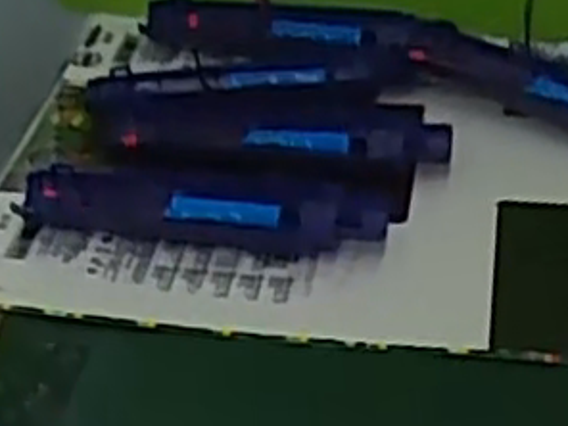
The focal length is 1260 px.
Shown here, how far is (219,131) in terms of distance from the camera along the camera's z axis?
0.62m

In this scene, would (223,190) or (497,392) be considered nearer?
(497,392)

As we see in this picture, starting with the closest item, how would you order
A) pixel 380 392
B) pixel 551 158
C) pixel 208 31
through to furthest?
pixel 380 392 → pixel 551 158 → pixel 208 31

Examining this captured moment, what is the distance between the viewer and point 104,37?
74.2 cm

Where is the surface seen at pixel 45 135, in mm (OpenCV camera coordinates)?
(-126, -41, 661)

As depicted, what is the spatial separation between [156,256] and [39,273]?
5.3cm

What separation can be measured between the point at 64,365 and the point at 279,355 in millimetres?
89

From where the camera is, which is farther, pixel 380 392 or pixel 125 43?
pixel 125 43

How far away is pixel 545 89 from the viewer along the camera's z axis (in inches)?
24.83

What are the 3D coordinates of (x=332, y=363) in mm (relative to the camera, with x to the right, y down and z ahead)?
(20, 61, 516)

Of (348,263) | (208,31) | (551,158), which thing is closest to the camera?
(348,263)

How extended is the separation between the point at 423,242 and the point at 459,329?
0.196ft

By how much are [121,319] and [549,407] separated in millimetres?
180

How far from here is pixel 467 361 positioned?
512 millimetres

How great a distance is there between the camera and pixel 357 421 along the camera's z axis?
481mm

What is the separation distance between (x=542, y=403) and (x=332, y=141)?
0.18m

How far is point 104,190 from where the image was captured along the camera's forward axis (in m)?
0.59

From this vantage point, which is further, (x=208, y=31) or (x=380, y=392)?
(x=208, y=31)

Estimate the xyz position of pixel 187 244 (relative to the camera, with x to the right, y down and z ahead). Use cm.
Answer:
(-4.4, 1.4, 56.8)

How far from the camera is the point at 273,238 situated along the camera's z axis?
1.858 feet

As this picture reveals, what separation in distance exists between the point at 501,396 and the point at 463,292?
2.31 inches

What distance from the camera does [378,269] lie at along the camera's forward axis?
555 millimetres

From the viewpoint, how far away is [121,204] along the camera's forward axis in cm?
58.1
